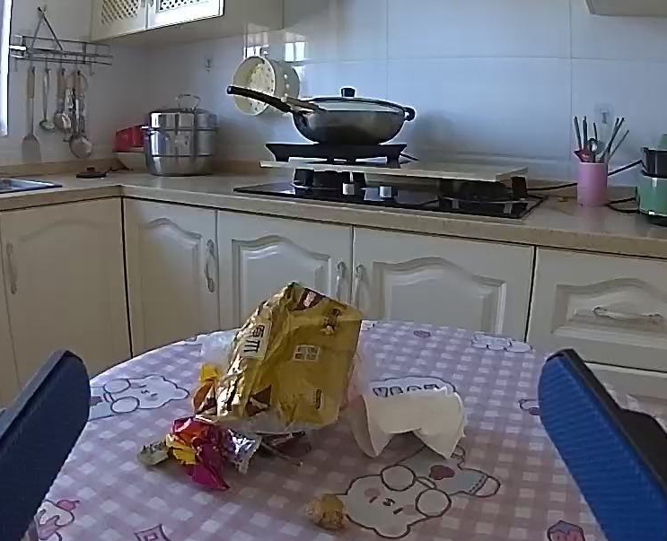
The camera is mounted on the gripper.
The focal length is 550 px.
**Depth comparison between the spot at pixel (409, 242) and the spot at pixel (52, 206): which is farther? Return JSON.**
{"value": "spot at pixel (52, 206)"}

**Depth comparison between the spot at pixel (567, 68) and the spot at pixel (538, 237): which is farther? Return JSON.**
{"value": "spot at pixel (567, 68)"}

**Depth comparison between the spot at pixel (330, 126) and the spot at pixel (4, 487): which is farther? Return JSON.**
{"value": "spot at pixel (330, 126)"}

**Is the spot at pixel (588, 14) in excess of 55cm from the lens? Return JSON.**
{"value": true}

